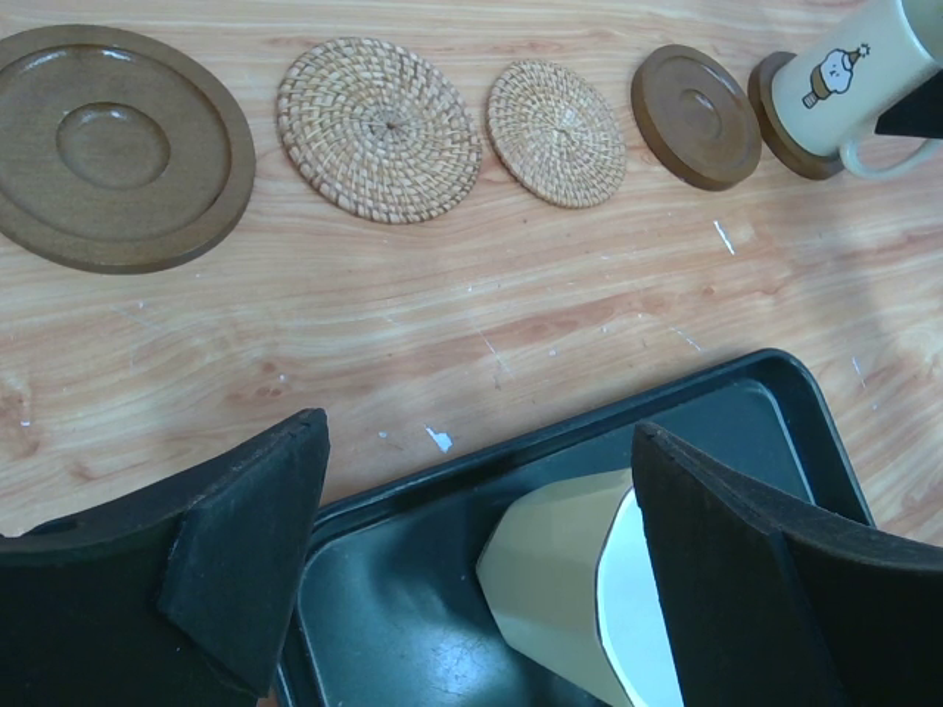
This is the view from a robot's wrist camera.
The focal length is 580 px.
For the fingertips to be even with the tan woven coaster near (374, 125), the arm must advance 19.8 cm.
The off-center distance of the tan woven coaster near (374, 125) from the gripper centerline is 5.8 cm left.
The sideways correction needed to align the end effector with the white cup near (833, 92) is 24.5 cm right.
Only counting the approach direction, the dark coaster near (128, 153) is forward of the fingertip plane by 13.6 cm.
With respect to the gripper tips, the lateral displacement of the black rectangular tray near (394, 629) is 3.6 cm left.
